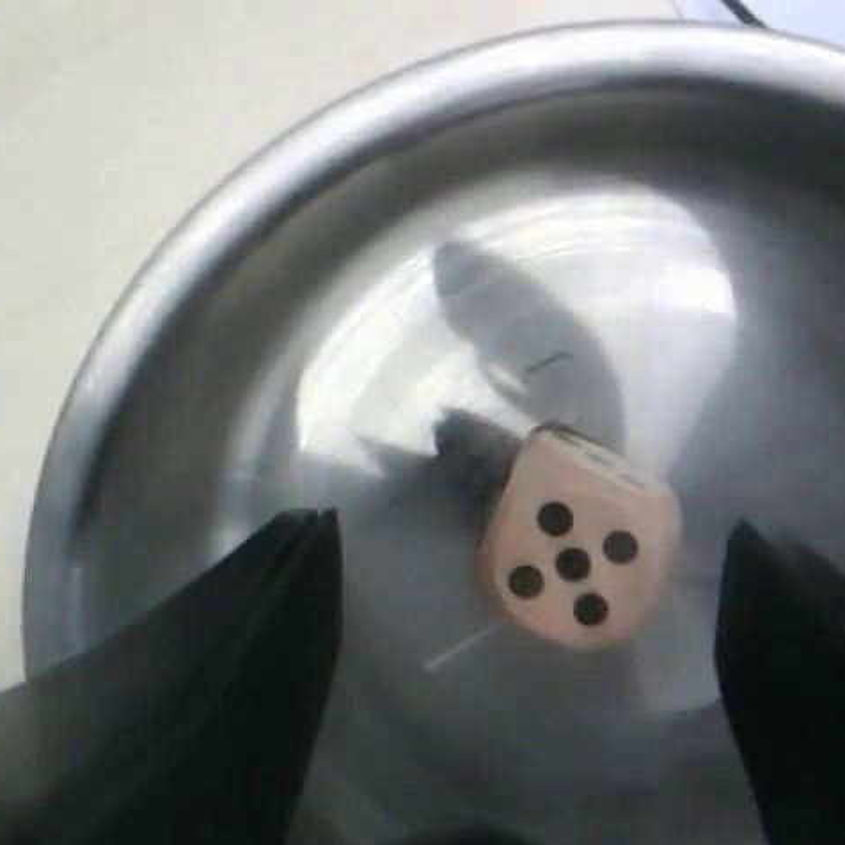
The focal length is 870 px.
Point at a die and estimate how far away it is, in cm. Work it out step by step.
Location: (583, 531)
Edge pixels: (496, 505), (662, 585)
Size in the image = sqrt((662 - 496)^2 + (585 - 505)^2) = 184 px
Real size ≈ 2.9 cm
Distance = focal length * real size / size in the image = 870 * 2.9 / 184 = 13.7 cm
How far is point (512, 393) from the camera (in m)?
0.17
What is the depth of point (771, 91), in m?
0.13
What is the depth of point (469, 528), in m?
0.17
